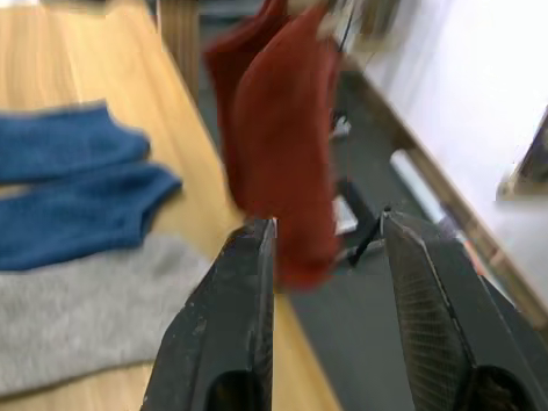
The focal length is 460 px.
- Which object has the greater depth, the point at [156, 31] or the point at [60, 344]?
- the point at [156, 31]
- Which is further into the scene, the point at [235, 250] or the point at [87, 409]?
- the point at [87, 409]
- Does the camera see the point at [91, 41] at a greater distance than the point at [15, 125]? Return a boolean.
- true
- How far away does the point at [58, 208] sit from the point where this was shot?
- 0.349 m
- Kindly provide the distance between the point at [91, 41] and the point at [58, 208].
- 0.265 m
